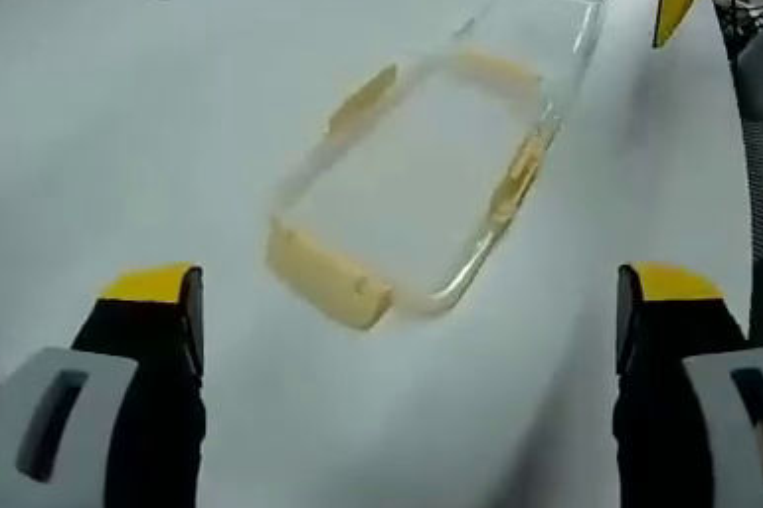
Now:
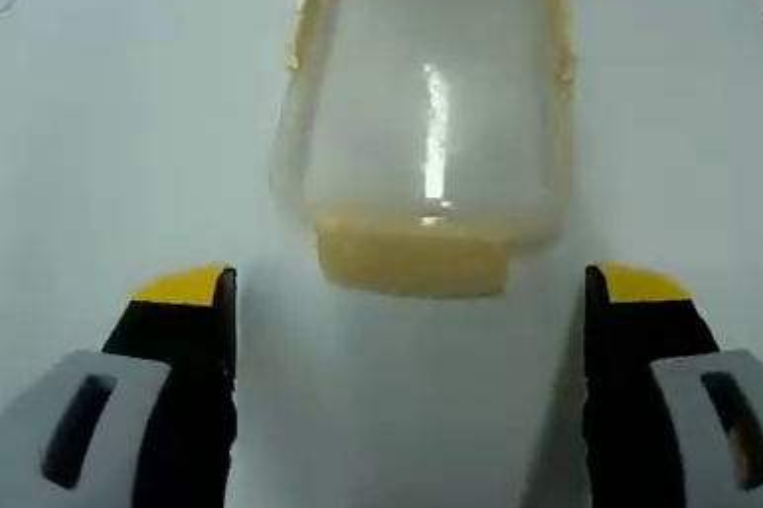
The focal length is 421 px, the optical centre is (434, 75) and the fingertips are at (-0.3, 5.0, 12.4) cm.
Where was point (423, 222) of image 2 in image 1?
[344, 255]
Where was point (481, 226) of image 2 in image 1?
[379, 276]
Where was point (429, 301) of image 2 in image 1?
[319, 312]
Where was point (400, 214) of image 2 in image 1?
[332, 243]
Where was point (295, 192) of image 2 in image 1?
[280, 206]
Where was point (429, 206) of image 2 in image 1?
[355, 249]
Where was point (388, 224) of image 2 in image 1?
[320, 245]
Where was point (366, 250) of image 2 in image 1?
[298, 255]
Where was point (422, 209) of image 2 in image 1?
[351, 248]
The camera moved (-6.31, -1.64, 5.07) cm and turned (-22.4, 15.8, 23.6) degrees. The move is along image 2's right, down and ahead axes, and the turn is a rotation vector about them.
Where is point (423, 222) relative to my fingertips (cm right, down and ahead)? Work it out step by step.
Same point in image 1: (344, 255)
Lens distortion: large, but it has little effect on this depth
With the camera's turn undone = (344, 255) rotated by (22.4, -15.8, -23.6) degrees = (278, 134)
Shift in x = 278 − 423 = -145 px
Pixels from centre = 278 − 434 = -156 px
Depth = (focal length × move right − pixels from centre × move ahead) ÷ shift = (421 × (-6.31) − (-156) × 5.07) ÷ (-145) = (-2656.51 − (-790.92)) ÷ (-145) = -1865.59 ÷ (-145) = 12.9 cm
Right of the camera ≈ -0.3 cm
Down from the camera ≈ 4.7 cm
Offset = (right, down, depth) − fingertips = (-0.3, 4.7, 12.9) − (-0.3, 5.0, 12.4) = (0.0, -0.3, 0.5) cm
Would closing now pinch that exact spot? yes
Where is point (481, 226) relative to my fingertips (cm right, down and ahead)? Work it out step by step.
Same point in image 1: (379, 276)
Lens distortion: large, but it has little effect on this depth
With the camera's turn undone = (379, 276) rotated by (22.4, -15.8, -23.6) degrees = (319, 134)
Shift in x = 319 − 481 = -162 px
Pixels from centre = 319 − 434 = -115 px
Depth = (focal length × move right − pixels from centre × move ahead) ÷ shift = (421 × (-6.31) − (-115) × 5.07) ÷ (-162) = (-2656.51 − (-583.05)) ÷ (-162) = -2073.46 ÷ (-162) = 12.8 cm
Right of the camera ≈ 1.5 cm
Down from the camera ≈ 4.8 cm
Offset = (right, down, depth) − fingertips = (1.5, 4.8, 12.8) − (-0.3, 5.0, 12.4) = (1.8, -0.2, 0.4) cm
Would closing now pinch that exact spot? yes
